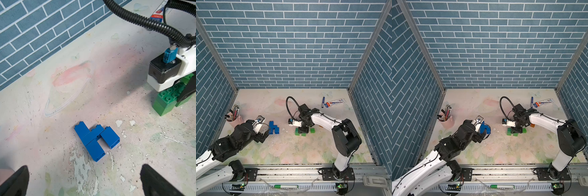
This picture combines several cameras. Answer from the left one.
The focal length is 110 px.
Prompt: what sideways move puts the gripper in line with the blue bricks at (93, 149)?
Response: right 2.3 centimetres

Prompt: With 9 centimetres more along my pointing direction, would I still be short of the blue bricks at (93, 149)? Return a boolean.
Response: true

